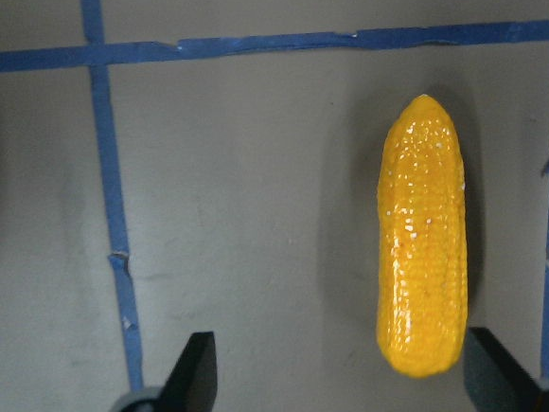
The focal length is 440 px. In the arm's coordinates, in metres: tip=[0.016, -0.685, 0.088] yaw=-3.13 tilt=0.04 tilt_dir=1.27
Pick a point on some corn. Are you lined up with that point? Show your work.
Corn: pixel (421, 319)
Spot straight below the gripper: (329, 272)
Error right in the picture ≈ 0.041 m
Error up in the picture ≈ -0.009 m
Picture right, in the arm's axes = (cos(yaw), sin(yaw)) = (cos(-3.13), sin(-3.13)) = (-1.000, -0.012)
Picture up, in the arm's axes = (-sin(yaw), cos(yaw)) = (0.012, -1.000)
Move = error right × picture right + error up × picture up = 0.041 × (-1.000, -0.012) + (-0.009) × (0.012, -1.000) = (-0.041, 0.009) m
New position = tip + move = (0.016, -0.685) + (-0.041, 0.009) = (-0.025, -0.676) m
Distance to move = √((-0.041)² + 0.009²) = 0.042 m
Lined up (within 0.02 m)? 0.042 ≥ 0.02, so no
